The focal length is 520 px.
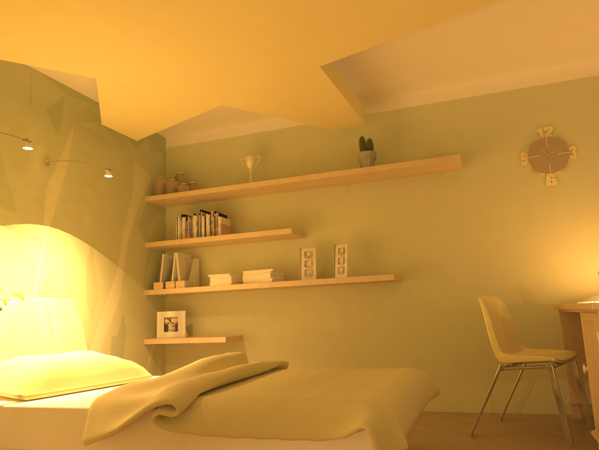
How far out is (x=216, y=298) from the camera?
4.43m

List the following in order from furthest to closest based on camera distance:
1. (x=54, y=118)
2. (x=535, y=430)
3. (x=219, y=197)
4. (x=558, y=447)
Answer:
(x=219, y=197)
(x=54, y=118)
(x=535, y=430)
(x=558, y=447)

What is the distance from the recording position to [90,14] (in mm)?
2444

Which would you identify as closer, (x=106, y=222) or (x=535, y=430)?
(x=535, y=430)

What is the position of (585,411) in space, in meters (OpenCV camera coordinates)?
(1.68, 1.10, 3.05)

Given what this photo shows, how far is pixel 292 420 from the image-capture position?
5.83 feet

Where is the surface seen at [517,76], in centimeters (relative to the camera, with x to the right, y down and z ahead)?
(162, -110, 385)

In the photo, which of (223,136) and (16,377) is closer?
(16,377)

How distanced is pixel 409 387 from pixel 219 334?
8.07ft

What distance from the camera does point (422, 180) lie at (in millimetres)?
3985

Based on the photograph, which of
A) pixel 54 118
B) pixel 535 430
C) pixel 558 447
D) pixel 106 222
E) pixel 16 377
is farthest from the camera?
pixel 106 222

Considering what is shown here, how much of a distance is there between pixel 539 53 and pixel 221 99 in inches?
85.6

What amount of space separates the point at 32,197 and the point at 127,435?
1946mm

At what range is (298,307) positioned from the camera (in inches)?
164

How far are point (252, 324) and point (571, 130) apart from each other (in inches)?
111

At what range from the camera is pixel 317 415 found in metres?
1.76

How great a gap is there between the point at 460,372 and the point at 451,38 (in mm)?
2270

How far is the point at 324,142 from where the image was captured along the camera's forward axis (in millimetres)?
4304

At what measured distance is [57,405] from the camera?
2.21 metres

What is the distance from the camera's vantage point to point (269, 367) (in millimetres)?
2763

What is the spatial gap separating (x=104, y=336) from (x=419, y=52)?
300cm

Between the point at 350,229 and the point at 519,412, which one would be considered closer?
the point at 519,412

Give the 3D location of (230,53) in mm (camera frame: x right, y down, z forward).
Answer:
(-378, -945, 2855)
